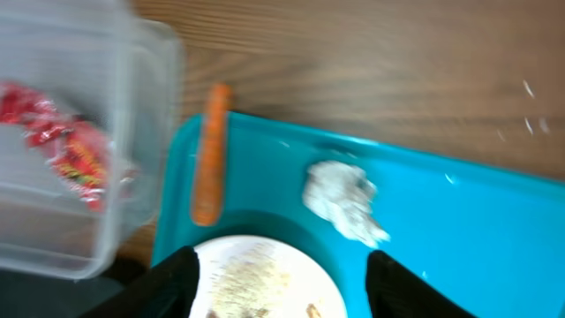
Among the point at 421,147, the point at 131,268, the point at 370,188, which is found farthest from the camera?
the point at 131,268

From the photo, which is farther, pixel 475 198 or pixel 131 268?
pixel 131 268

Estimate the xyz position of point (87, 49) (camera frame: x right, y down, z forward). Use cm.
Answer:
(-18.3, -10.3, 26.6)

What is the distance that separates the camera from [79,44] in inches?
10.43

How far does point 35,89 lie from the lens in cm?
24.7

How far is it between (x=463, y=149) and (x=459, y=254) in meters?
0.103

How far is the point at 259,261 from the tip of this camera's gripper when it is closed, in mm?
197

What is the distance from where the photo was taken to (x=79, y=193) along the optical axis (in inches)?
11.30

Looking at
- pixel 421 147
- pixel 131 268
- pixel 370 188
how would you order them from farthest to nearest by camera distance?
1. pixel 131 268
2. pixel 421 147
3. pixel 370 188

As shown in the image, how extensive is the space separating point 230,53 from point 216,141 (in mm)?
85

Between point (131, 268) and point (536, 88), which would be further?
point (131, 268)

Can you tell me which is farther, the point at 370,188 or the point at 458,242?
the point at 458,242

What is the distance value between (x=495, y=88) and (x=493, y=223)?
4.96 inches

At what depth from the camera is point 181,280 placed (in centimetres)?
8.1

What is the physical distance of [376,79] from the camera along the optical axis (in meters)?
0.261

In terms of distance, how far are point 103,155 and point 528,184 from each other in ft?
1.236

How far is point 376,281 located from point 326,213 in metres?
0.164

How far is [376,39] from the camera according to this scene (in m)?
0.256

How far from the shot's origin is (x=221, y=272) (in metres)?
0.284

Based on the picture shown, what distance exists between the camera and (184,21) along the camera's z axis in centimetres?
26.1

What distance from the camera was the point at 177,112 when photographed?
270mm

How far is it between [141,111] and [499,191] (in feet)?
1.133

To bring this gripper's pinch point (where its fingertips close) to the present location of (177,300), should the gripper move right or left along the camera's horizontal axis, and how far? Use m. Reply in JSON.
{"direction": "left", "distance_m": 0.028}

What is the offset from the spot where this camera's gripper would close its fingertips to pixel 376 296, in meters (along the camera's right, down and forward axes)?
(0.029, 0.007, -0.010)

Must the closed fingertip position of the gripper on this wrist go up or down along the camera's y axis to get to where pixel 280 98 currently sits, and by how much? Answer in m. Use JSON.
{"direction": "up", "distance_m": 0.091}

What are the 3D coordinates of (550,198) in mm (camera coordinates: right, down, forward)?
(249, 36, 264)

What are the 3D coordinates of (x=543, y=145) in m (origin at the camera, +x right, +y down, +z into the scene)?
(0.241, -0.014, 0.262)
